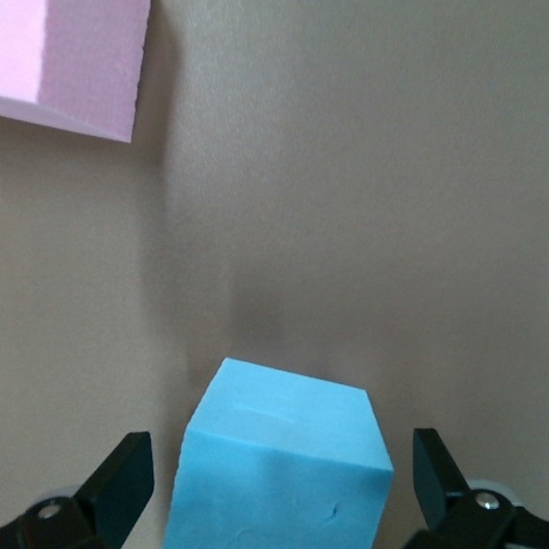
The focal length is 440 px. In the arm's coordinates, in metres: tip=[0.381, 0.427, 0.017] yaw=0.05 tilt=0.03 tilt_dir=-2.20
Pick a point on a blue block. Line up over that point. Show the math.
Blue block: pixel (285, 468)
Spot straight below the gripper: (283, 437)
Error right in the image ~ 0.005 m
Error up in the image ~ 0.013 m (as if seen from straight overhead; perspective puts the point's pixel below the landing spot)
Image right, in the arm's axes = (cos(yaw), sin(yaw)) = (cos(0.05), sin(0.05)) = (0.999, 0.050)
Image up, in the arm's axes = (-sin(yaw), cos(yaw)) = (-0.050, 0.999)
Move = error right * image right + error up * image up = 0.005 * (0.999, 0.050) + 0.013 * (-0.050, 0.999) = (0.004, 0.013) m
New position = tip + move = (0.381, 0.427) + (0.004, 0.013) = (0.385, 0.440) m
Distance to move = sqrt(0.004**2 + 0.013**2) = 0.014 m
Already lined up (within 0.02 m)? 0.014 < 0.02, so yes
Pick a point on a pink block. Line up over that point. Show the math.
Pink block: pixel (54, 63)
Spot straight below the gripper: (283, 437)
Error right in the image ~ -0.056 m
Error up in the image ~ 0.123 m
Image right, in the arm's axes = (cos(yaw), sin(yaw)) = (cos(0.05), sin(0.05)) = (0.999, 0.050)
Image up, in the arm's axes = (-sin(yaw), cos(yaw)) = (-0.050, 0.999)
Move = error right * image right + error up * image up = -0.056 * (0.999, 0.050) + 0.123 * (-0.050, 0.999) = (-0.062, 0.120) m
New position = tip + move = (0.381, 0.427) + (-0.062, 0.120) = (0.319, 0.547) m
Distance to move = sqrt((-0.062)**2 + 0.120**2) = 0.135 m
Already lined up (within 0.02 m)? 0.135 >= 0.02, so no
